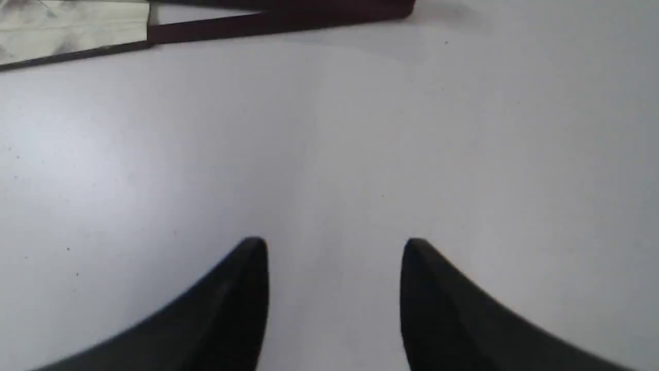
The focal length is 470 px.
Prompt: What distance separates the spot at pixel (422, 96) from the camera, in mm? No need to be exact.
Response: 222 millimetres

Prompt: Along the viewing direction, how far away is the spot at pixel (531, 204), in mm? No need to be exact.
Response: 207 millimetres

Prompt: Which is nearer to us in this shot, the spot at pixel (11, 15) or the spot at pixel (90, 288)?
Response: the spot at pixel (90, 288)

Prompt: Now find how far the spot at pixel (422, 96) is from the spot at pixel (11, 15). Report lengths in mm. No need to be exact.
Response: 218 millimetres

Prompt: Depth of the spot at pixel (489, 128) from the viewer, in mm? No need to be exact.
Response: 216 millimetres

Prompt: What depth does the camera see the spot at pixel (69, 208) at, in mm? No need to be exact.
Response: 221 millimetres

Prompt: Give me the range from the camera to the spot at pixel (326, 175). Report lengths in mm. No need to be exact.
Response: 216 millimetres

